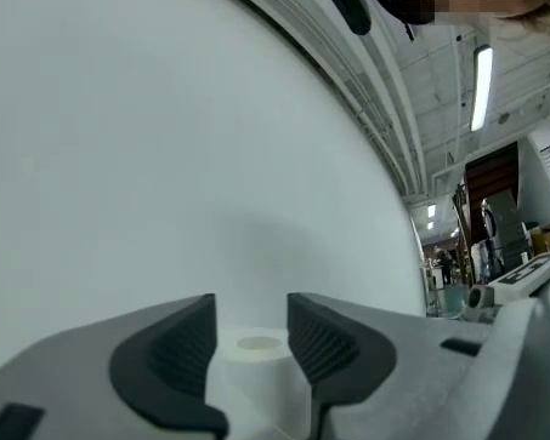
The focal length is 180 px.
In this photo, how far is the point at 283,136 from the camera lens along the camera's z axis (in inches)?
15.62

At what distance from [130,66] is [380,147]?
2010 mm

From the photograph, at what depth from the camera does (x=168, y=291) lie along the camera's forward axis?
0.15m

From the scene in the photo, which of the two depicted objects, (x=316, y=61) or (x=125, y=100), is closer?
(x=125, y=100)

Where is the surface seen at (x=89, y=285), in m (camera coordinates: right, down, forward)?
(-0.147, 0.056, 0.100)

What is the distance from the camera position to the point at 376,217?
82.6cm

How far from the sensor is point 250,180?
10.77 inches

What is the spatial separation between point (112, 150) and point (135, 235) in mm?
93

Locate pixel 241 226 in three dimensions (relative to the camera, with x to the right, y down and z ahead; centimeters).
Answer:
(-4.4, 0.8, 23.5)

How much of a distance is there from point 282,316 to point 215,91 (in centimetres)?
38.7

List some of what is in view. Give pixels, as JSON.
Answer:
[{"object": "roll", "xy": [256, 371]}]

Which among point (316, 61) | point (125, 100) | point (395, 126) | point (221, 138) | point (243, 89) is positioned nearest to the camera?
point (125, 100)

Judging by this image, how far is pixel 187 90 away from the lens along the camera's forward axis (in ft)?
0.75

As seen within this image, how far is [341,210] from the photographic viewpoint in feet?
1.66

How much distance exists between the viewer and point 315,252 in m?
0.34

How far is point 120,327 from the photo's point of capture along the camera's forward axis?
2.23 inches

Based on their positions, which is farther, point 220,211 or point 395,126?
point 395,126

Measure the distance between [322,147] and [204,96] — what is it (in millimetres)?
413
